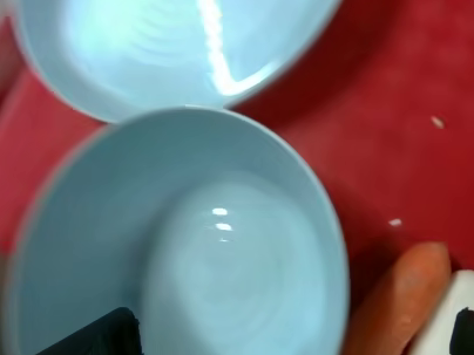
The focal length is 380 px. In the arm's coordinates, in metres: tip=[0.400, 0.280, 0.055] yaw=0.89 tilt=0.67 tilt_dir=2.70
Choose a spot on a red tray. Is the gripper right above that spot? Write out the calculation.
Red tray: pixel (466, 103)
Spot straight below the gripper: (322, 308)
Gap right in the image ≈ 0.061 m
Gap up in the image ≈ 0.083 m
Image right, in the arm's axes = (cos(yaw), sin(yaw)) = (cos(0.89), sin(0.89)) = (0.629, 0.777)
Image up, in the arm's axes = (-sin(yaw), cos(yaw)) = (-0.777, 0.629)
Move = gap right × image right + gap up × image up = 0.061 × (0.629, 0.777) + 0.083 × (-0.777, 0.629) = (-0.026, 0.100) m
New position = tip + move = (0.400, 0.280) + (-0.026, 0.100) = (0.374, 0.380) m
Length of the move = √((-0.026)² + 0.100²) = 0.103 m
Lined up (within 0.02 m)? 0.103 ≥ 0.02, so no
